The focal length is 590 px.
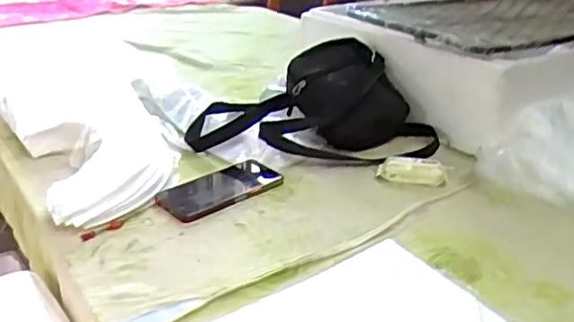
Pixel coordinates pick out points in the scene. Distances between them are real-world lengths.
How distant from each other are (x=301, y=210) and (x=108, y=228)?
241 mm

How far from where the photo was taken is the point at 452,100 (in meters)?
0.89

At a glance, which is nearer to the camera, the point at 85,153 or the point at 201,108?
the point at 85,153

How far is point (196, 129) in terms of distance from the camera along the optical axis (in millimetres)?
980

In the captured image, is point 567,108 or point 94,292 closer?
point 94,292

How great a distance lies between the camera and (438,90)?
35.83 inches

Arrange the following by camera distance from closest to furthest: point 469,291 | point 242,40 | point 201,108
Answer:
1. point 469,291
2. point 201,108
3. point 242,40

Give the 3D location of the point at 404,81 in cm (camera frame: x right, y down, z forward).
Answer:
(19.1, -13.0, 95.8)

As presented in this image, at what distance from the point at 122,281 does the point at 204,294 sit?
94 millimetres

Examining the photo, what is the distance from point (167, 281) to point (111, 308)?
0.211 feet

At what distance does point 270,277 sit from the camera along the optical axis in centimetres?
62.4

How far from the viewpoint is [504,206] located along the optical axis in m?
0.74

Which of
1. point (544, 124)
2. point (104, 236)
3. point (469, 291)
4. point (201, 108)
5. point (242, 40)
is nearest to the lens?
point (469, 291)

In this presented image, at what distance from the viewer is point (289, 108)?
3.094 ft

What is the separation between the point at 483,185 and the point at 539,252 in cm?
13.6

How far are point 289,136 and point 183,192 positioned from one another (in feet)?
0.62

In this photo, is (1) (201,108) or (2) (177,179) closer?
(2) (177,179)

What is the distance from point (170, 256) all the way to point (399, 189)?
0.31 m

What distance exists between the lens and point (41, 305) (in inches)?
27.38

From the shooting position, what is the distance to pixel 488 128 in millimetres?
856

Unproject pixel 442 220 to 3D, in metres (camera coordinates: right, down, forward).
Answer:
(0.189, 0.073, 0.718)

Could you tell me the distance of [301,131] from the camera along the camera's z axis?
2.937 feet

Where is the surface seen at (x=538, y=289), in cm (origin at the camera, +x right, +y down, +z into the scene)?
(26.1, 13.3, 61.1)
